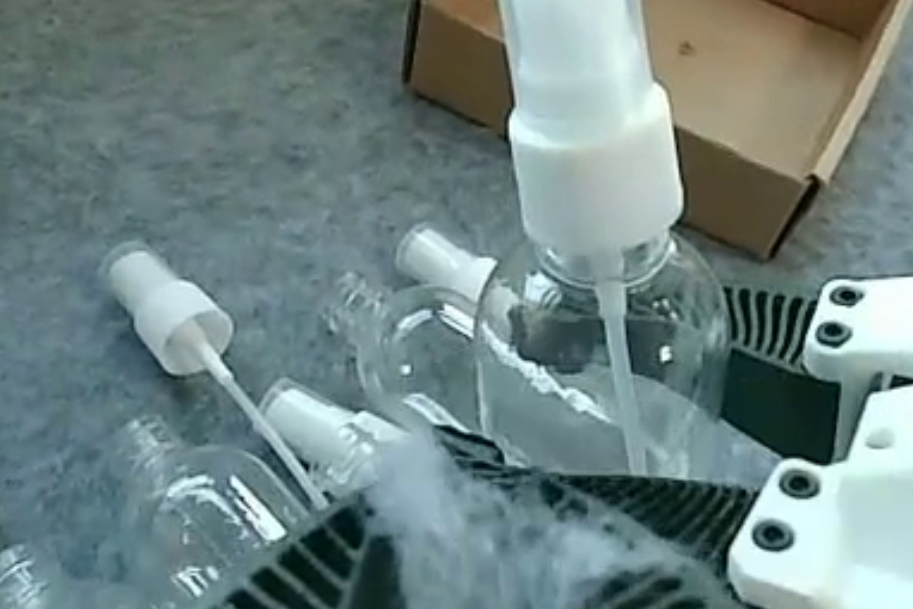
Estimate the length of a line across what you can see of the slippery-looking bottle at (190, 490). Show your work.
Real size ≈ 3.8 cm
Opposite edges: (123, 538), (246, 451)
Size in the image = √((246 − 123)² + (538 − 451)²) = 151 px
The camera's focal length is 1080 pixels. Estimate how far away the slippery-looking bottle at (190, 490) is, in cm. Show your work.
Depth = focal length × real size ÷ size in the image = 1080 × 3.8 ÷ 151 = 27.2 cm
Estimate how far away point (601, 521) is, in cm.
11.5
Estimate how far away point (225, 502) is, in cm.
28.6
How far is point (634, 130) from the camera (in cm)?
15.3
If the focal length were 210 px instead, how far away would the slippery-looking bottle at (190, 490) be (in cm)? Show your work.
Depth = focal length × real size ÷ size in the image = 210 × 3.8 ÷ 151 = 5.3 cm
